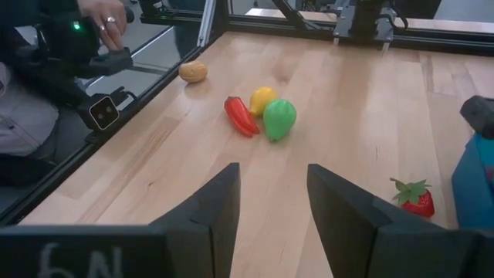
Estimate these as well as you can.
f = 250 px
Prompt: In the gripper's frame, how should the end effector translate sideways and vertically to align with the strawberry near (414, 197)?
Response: right 171 mm / down 99 mm

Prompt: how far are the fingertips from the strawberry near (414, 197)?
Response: roughly 238 mm

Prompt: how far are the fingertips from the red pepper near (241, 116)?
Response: roughly 288 mm

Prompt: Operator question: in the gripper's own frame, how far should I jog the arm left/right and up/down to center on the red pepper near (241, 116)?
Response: left 20 mm / down 51 mm

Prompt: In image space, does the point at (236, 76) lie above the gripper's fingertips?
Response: yes

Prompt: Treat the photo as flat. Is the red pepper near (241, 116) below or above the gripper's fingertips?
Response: above

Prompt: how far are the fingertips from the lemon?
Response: roughly 302 mm

